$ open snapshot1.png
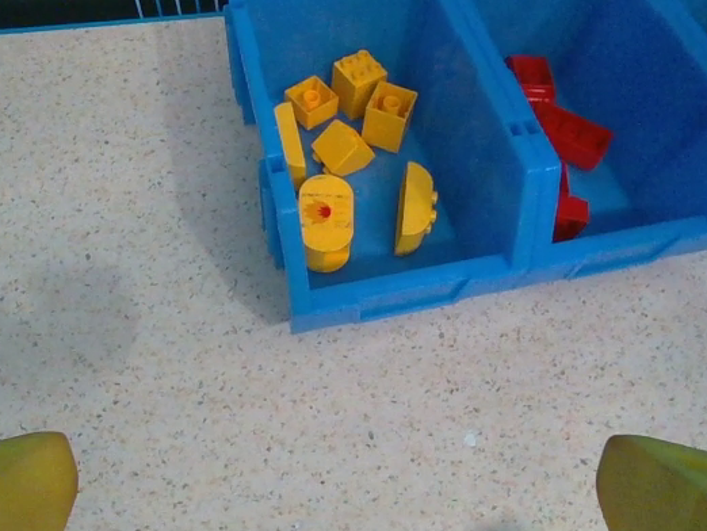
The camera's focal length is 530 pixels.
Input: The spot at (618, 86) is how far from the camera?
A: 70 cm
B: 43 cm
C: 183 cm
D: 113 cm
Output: B
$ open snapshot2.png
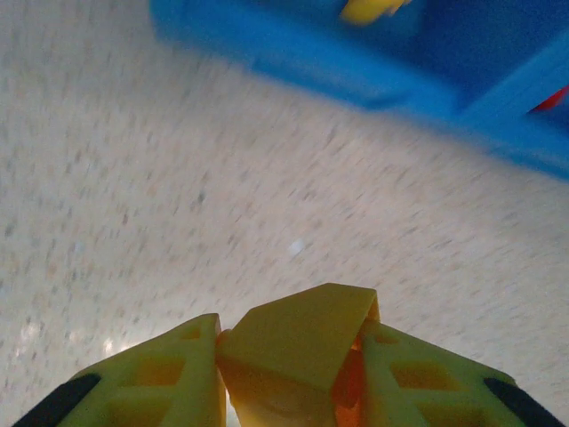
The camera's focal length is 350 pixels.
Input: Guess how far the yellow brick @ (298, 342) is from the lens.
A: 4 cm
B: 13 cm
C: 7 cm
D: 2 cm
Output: C
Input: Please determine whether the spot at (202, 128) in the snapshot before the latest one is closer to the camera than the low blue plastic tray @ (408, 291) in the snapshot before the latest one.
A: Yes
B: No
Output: B
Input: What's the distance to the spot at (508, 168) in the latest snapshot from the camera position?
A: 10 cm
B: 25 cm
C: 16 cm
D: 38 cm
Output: B
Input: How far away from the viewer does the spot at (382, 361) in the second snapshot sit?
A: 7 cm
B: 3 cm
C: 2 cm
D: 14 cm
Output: A
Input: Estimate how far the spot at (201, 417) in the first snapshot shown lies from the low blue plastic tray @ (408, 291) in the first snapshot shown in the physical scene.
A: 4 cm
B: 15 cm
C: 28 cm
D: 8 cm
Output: B
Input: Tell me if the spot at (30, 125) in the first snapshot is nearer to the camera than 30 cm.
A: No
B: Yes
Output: A
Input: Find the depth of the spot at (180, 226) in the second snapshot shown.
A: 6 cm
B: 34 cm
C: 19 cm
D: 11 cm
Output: C
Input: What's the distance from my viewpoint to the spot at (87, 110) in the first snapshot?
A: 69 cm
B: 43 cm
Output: B
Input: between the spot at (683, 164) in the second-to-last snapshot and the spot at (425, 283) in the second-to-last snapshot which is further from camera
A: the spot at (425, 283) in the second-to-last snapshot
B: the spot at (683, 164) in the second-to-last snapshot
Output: B
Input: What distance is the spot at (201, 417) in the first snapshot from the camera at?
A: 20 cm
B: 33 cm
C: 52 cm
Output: B
